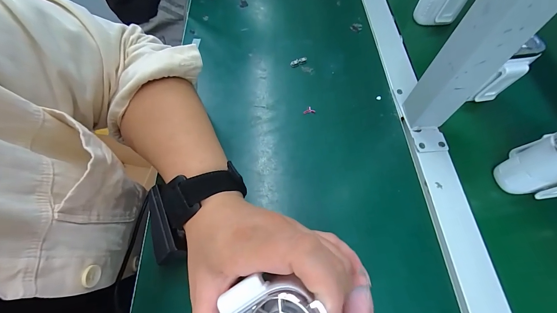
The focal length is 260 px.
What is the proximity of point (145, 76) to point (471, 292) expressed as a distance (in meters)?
0.37

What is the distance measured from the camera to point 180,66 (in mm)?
254

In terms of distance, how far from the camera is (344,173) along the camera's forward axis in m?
0.30

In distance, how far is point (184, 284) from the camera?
24.1 centimetres

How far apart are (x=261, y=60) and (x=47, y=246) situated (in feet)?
1.02

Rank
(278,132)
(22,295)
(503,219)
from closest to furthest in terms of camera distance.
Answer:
(22,295) < (278,132) < (503,219)

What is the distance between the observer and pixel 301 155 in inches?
12.01

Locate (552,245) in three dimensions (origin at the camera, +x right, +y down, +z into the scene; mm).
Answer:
(557, 181, 519)

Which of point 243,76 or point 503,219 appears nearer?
point 243,76

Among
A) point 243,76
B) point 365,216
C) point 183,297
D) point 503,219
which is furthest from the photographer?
point 503,219

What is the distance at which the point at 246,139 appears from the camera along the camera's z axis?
31.0 centimetres

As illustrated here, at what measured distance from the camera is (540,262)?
53.0 centimetres

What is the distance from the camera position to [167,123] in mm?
234

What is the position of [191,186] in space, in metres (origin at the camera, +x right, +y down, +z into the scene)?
(-0.068, 0.023, 0.201)

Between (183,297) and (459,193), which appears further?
(459,193)

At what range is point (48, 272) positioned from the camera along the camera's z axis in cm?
16.7

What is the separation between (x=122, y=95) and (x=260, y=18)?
0.28 m

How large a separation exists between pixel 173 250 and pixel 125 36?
0.22 meters

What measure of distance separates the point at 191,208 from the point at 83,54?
0.16 m

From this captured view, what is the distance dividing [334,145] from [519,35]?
0.603 feet

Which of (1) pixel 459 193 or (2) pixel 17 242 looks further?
(1) pixel 459 193

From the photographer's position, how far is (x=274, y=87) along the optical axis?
350 millimetres

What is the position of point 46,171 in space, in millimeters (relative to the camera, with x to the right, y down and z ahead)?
(-158, 10, 173)
